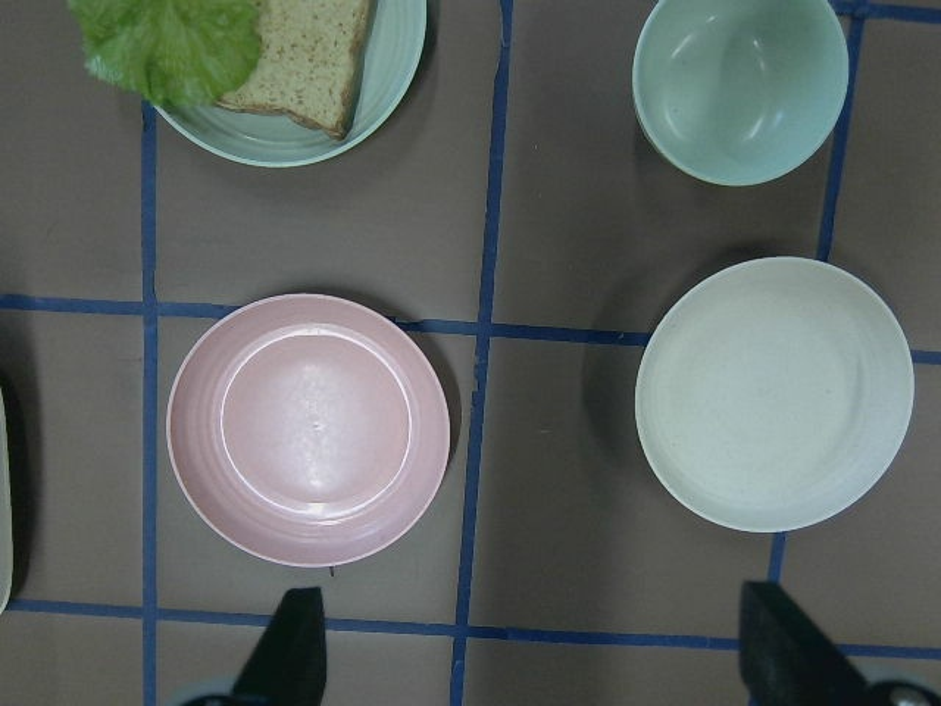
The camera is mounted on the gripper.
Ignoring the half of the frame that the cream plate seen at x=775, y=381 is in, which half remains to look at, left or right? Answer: left
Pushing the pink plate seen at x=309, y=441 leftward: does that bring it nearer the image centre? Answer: no
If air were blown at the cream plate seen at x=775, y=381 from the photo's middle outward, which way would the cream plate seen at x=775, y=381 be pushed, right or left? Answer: right
